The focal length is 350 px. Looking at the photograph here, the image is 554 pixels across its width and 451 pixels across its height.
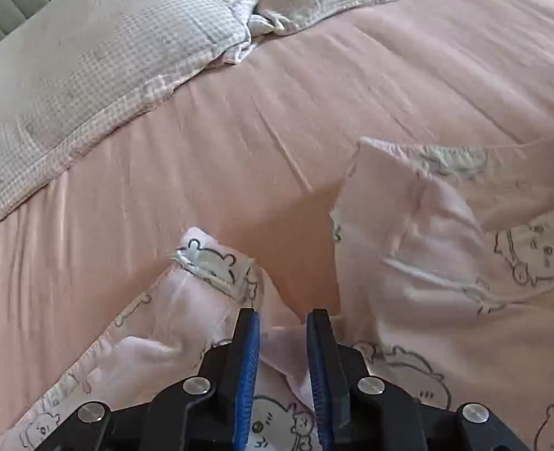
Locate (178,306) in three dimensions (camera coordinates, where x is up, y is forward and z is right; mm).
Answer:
(-34, 138, -41)

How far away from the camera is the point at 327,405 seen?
71 mm

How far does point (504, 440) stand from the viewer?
51 millimetres

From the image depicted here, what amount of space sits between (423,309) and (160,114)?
20.5 cm

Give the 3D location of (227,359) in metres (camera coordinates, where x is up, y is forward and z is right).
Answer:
(-0.036, 0.087, -0.013)

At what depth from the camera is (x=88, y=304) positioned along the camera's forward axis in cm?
16.0

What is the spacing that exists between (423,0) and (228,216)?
0.257m

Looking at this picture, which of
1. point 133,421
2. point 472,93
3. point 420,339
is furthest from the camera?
point 472,93

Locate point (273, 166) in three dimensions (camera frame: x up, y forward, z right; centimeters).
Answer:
(3.0, 17.5, -0.2)

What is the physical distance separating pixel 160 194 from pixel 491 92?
0.205m

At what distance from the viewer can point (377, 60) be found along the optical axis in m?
0.203

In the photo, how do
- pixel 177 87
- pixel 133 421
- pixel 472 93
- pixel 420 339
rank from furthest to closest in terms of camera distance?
pixel 177 87
pixel 472 93
pixel 420 339
pixel 133 421

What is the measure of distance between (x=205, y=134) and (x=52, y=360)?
0.159m

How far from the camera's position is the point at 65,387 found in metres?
0.137

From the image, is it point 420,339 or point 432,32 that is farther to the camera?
point 432,32

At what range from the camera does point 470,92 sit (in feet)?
0.563

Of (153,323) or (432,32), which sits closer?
(153,323)

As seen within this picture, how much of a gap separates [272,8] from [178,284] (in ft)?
0.750

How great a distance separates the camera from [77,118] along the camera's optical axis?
0.766 ft

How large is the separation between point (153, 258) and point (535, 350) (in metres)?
0.174

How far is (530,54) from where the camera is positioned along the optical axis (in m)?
0.178

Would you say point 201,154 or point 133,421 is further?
point 201,154

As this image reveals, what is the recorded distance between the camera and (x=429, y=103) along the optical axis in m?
0.173
